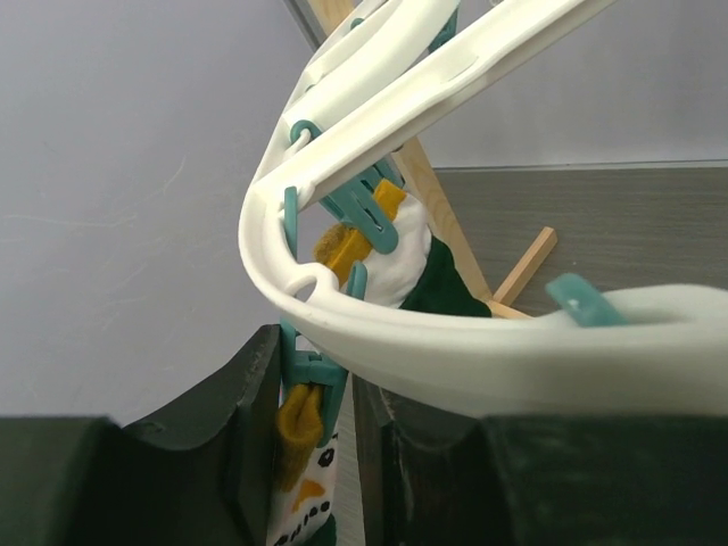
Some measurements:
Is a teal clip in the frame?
yep
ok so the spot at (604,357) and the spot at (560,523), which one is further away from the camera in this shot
spot at (604,357)
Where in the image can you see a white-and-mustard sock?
(303,501)
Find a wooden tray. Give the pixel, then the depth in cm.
not in frame
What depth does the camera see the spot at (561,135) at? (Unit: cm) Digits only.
68.8
